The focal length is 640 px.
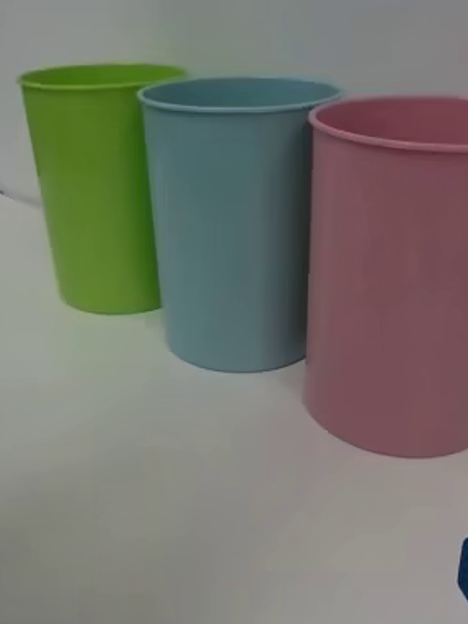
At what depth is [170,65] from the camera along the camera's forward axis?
702mm

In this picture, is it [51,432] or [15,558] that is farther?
[51,432]

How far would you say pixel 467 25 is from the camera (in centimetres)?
49.2

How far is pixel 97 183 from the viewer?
60.5 centimetres

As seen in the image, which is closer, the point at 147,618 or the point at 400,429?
the point at 147,618

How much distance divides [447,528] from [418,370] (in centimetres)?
10.4

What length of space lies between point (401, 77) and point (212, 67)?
0.210m

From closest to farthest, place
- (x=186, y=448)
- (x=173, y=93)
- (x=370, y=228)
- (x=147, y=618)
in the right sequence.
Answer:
(x=147, y=618) → (x=370, y=228) → (x=186, y=448) → (x=173, y=93)

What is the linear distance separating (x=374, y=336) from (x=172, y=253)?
197mm

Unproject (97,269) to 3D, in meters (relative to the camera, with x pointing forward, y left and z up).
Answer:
(0.648, 0.137, 0.041)

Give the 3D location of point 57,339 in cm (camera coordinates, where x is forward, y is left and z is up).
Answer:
(62.4, 17.2, -2.8)

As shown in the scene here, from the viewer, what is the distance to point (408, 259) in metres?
0.397

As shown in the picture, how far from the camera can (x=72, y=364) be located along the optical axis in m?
0.583

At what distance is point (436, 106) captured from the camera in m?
0.494

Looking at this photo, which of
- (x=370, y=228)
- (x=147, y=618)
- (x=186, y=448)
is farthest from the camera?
(x=186, y=448)

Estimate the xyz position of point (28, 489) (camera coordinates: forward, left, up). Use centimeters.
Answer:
(43.3, 14.3, -12.4)

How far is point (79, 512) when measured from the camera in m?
0.414

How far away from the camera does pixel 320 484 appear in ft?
1.434

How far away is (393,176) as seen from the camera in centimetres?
37.7

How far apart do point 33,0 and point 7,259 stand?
0.319 meters

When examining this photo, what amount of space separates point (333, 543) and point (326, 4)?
43.4 cm

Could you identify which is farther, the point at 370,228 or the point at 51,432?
the point at 51,432

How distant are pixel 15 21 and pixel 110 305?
0.446m
